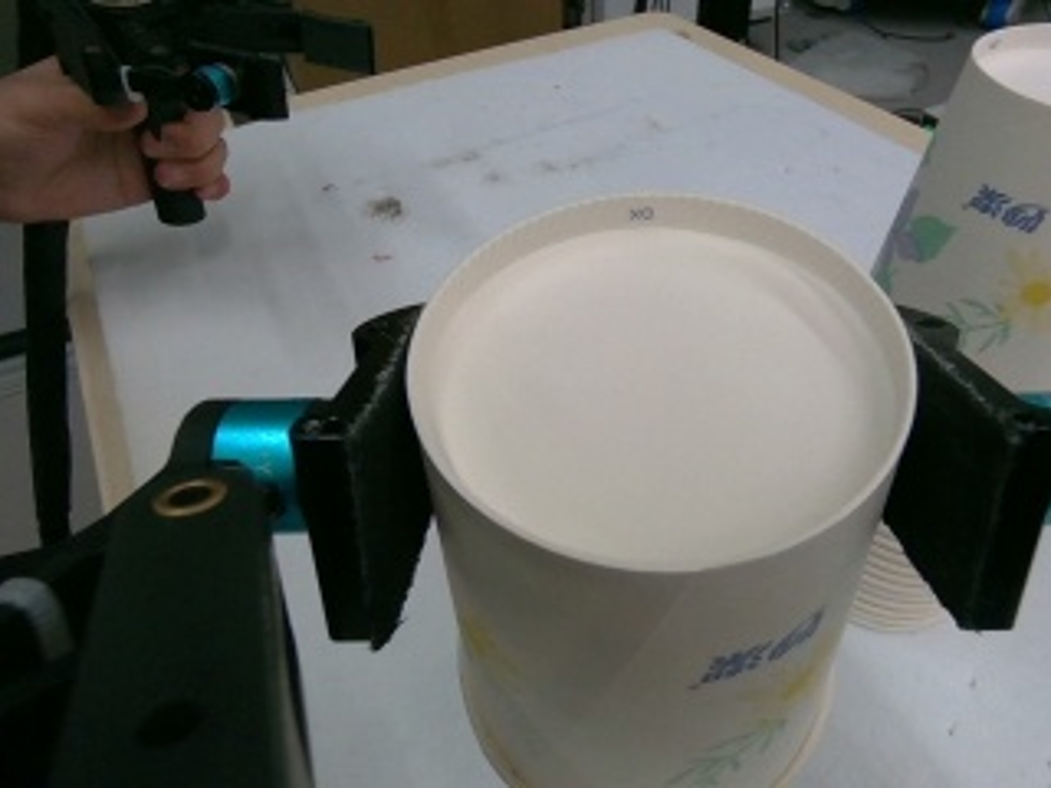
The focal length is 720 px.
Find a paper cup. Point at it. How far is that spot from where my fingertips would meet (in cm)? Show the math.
Where the fingertips would meet: at (647, 434), depth ≈ 11.2 cm
Paper cup: at (661, 366), depth ≈ 8.7 cm
Forward = object depth − fingertip depth = 8.7 − 11.2 = -2.5 cm
Right of the fingertips ≈ 0.0 cm
Down from the fingertips ≈ -1.0 cm
Straight-line distance = √(forward² + right² + down²) = √((-2.5)² + 0.0² + (-1.0)²) = 2.7 cm
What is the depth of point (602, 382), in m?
0.086
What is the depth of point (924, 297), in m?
0.170
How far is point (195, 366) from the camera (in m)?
0.349
